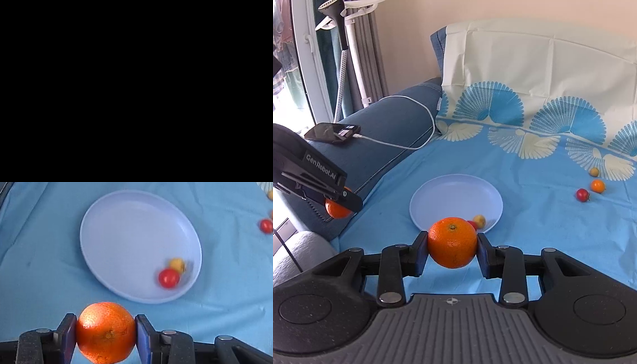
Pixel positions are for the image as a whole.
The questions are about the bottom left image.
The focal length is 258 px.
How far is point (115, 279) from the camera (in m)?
0.364
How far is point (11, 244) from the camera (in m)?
0.364
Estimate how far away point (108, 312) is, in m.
0.140
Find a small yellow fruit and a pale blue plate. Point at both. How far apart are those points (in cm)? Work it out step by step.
Small yellow fruit: pixel (176, 264), depth ≈ 37.8 cm
Pale blue plate: pixel (114, 224), depth ≈ 40.5 cm
Offset across the image ≈ 11.3 cm
Depth offset = 40.5 − 37.8 = 2.7 cm
Total distance = √(offset across the image² + depth offset²) = √(11.3² + 2.7²) = 11.6 cm
